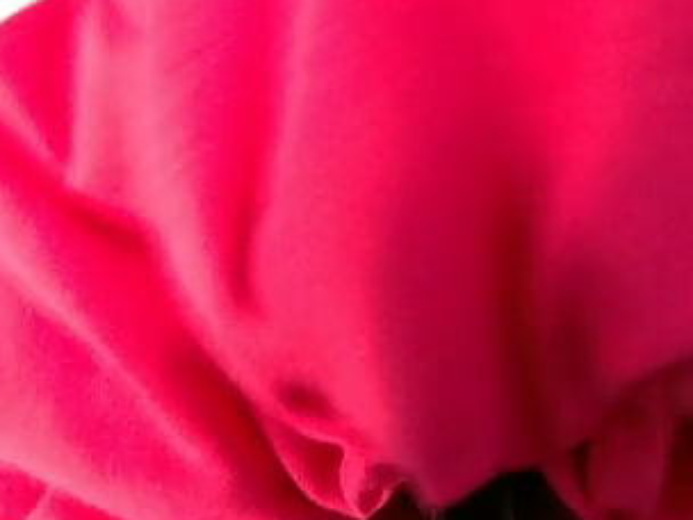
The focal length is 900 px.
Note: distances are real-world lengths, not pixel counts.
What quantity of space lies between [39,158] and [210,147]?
0.035 m

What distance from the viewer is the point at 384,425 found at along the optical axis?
0.100m

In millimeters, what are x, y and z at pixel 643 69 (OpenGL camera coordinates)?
(30, 20, -90)

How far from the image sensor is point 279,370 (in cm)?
10.8

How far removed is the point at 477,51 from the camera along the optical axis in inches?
3.84

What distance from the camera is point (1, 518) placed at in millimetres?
159

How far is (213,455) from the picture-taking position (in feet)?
0.378

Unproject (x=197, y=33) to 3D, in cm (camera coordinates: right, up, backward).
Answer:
(-1.7, 2.7, -11.3)

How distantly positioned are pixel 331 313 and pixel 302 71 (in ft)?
0.089

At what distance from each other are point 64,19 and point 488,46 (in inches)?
2.85

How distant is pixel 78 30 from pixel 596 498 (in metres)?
0.097

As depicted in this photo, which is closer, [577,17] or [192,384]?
[577,17]

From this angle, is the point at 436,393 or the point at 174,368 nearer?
the point at 436,393

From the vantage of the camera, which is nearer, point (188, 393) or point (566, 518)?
point (566, 518)

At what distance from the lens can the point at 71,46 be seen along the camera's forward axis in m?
0.139

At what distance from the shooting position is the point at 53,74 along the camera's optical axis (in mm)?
139

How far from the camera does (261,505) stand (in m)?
0.114

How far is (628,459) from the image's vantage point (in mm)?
99

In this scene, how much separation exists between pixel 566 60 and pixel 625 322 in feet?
0.094

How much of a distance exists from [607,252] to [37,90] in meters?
0.088

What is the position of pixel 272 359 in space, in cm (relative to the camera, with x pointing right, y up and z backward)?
(-0.9, -1.2, -10.8)
